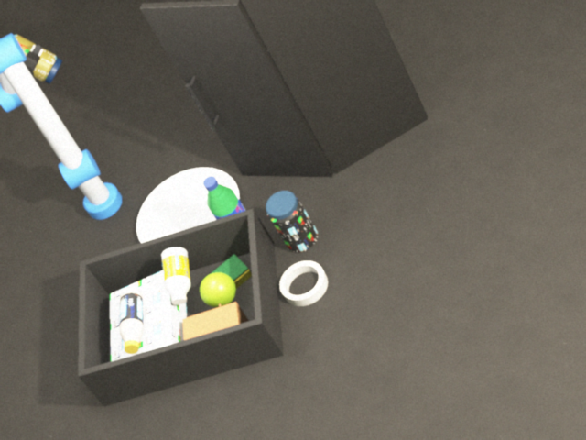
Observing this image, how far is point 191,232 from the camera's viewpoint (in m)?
3.461

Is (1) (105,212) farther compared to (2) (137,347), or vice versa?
(1) (105,212)

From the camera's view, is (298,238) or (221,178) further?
(221,178)

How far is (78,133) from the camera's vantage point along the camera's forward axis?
396.4cm

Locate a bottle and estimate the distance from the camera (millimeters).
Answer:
[131,318], 3362 millimeters

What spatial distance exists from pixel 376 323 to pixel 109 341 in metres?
0.605

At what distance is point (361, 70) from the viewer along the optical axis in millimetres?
3414

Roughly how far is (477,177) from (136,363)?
80.1 centimetres

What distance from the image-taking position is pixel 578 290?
10.390ft

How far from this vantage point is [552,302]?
3172 mm

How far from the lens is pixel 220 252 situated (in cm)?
351.8

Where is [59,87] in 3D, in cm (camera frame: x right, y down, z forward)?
(-57.8, -32.8, 409.2)

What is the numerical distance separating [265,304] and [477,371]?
0.457 metres

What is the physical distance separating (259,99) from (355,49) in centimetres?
22.4

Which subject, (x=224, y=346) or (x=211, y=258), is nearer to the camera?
(x=224, y=346)

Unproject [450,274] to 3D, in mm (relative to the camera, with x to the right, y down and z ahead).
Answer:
(316, 109, 3301)

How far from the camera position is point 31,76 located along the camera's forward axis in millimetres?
3534

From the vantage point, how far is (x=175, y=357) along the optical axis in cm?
330.9
